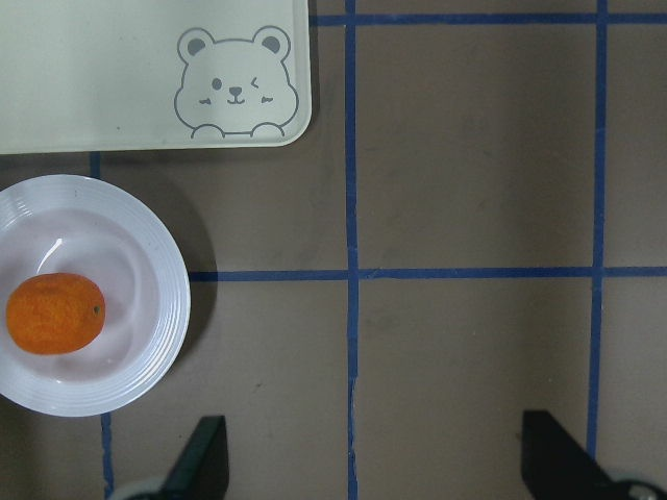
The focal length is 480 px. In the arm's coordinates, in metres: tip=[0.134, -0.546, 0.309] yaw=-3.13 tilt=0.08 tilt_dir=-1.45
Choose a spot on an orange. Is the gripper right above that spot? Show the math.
Orange: at (54, 309)
Going straight down, the gripper lands at: (352, 305)
Gap right in the image ≈ -0.251 m
Gap up in the image ≈ 0.010 m
Image right, in the arm's axes = (cos(yaw), sin(yaw)) = (cos(-3.13), sin(-3.13)) = (-1.000, -0.012)
Image up, in the arm's axes = (-sin(yaw), cos(yaw)) = (0.012, -1.000)
Move = gap right × image right + gap up × image up = -0.251 × (-1.000, -0.012) + 0.010 × (0.012, -1.000) = (0.251, -0.007) m
Target = tip + move = (0.134, -0.546) + (0.251, -0.007) = (0.385, -0.553) m
Distance to move = √(0.251² + (-0.007)²) = 0.251 m
Lined up (within 0.02 m)? 0.251 ≥ 0.02, so no
